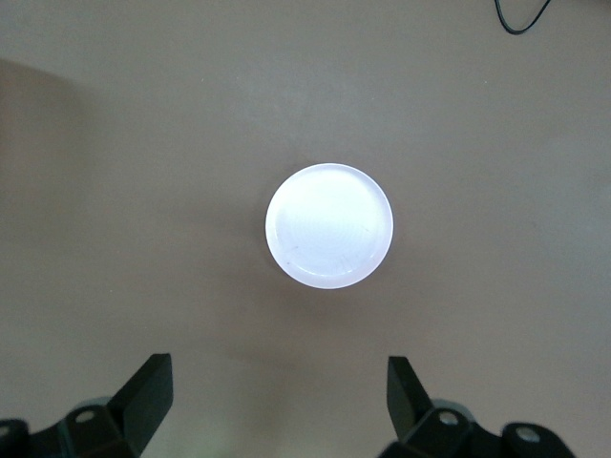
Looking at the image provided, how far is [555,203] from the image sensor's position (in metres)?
0.544

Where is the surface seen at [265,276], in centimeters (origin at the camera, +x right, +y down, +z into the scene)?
(-6.4, 7.0, 56.9)

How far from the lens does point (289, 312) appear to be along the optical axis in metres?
0.579

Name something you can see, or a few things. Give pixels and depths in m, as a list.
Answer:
- table (277,387): 0.603 m
- empty white round plate (328,225): 0.549 m

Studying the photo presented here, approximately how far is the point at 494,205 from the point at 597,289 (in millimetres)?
217

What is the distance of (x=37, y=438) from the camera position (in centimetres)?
10.4

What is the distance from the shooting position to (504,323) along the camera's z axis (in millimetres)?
580

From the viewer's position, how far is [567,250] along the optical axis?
0.557 metres

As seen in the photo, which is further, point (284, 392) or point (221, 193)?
point (284, 392)

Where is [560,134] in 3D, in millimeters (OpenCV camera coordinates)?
(364, -139, 526)

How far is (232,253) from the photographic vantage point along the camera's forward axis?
0.562 metres

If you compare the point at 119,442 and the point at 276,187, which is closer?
the point at 119,442

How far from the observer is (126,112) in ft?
1.717

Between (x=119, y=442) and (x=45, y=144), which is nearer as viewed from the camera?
(x=119, y=442)

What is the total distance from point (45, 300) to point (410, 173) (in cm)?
59.6

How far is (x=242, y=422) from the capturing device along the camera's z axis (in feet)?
2.016

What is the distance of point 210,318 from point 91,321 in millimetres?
191

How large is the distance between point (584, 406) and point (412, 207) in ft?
1.469
